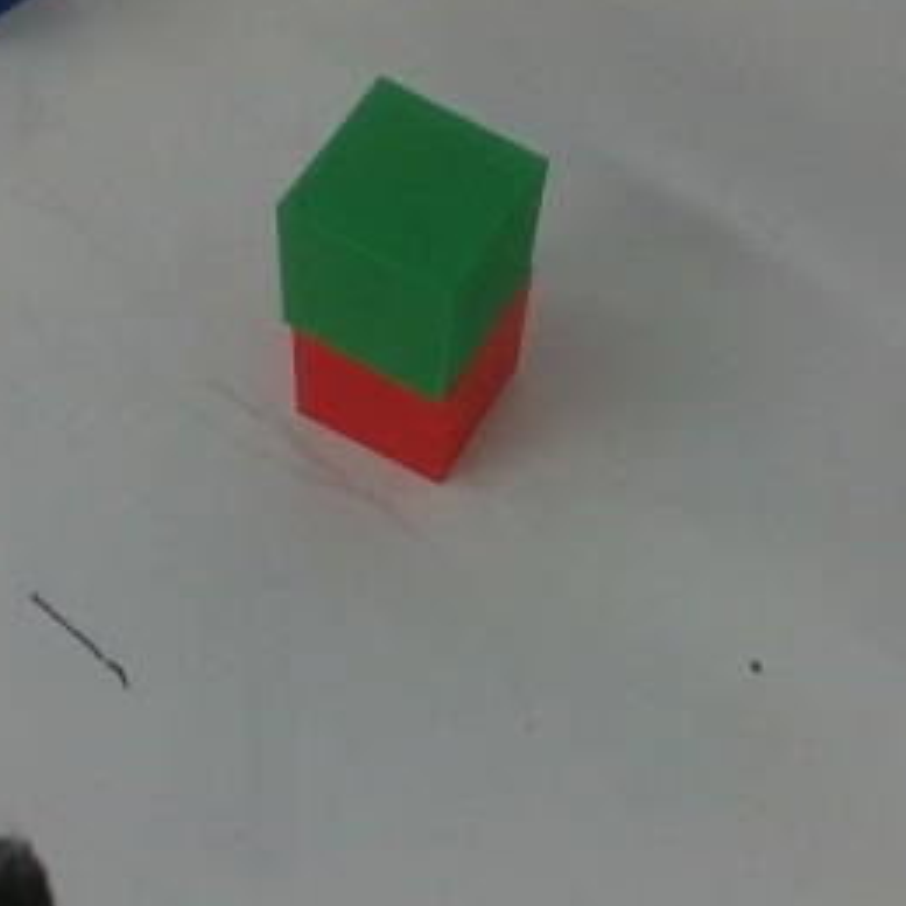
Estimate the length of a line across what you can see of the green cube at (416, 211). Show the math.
True size ~ 6.7 cm
Edge pixels: (347, 350), (463, 119)
Size in pixels = sqrt((463 - 347)**2 + (350 - 119)**2) = 258 px
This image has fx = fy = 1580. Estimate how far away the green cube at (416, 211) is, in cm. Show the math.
Depth = focal length * true size / size in pixels = 1580 * 6.7 / 258 = 41.0 cm
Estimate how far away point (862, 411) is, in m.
0.492
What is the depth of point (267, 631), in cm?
44.0
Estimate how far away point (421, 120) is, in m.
0.401
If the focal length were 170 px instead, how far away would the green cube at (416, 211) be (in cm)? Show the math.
Depth = focal length * true size / size in pixels = 170 * 6.7 / 258 = 4.4 cm
